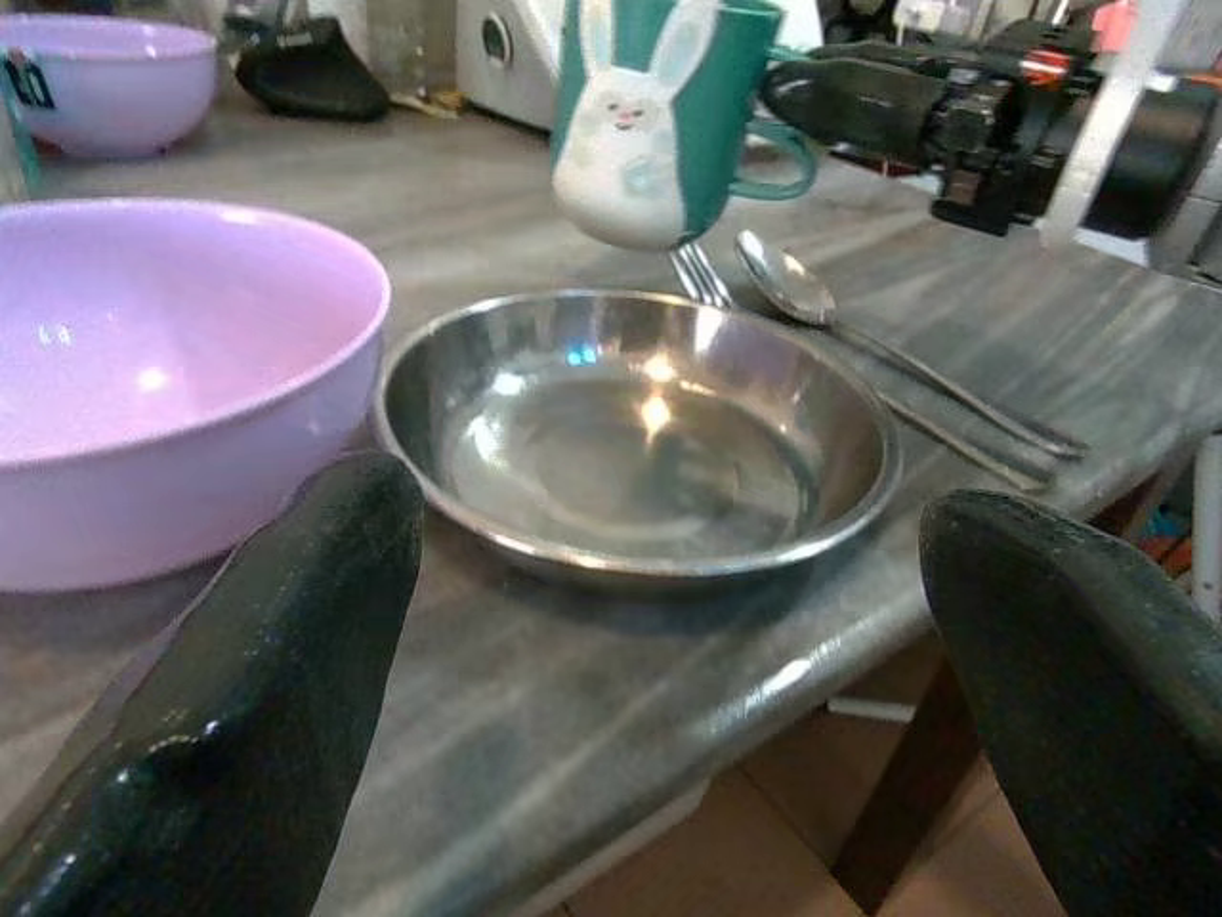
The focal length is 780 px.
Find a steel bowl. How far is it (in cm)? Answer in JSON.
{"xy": [638, 432], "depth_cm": 27.0}
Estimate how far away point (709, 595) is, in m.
0.208
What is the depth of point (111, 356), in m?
0.235
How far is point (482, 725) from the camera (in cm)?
17.3
